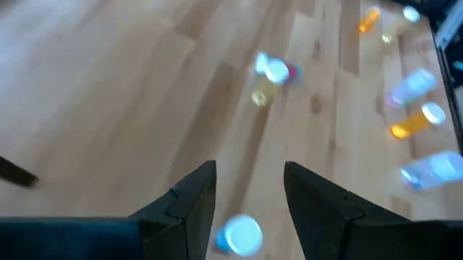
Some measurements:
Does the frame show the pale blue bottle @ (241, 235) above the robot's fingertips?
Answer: no
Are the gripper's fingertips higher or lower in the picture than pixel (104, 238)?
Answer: higher
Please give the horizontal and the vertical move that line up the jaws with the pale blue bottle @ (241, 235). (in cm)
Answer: 0.4 centimetres left / 7.9 centimetres down
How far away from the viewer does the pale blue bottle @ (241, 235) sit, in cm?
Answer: around 17.7 centimetres
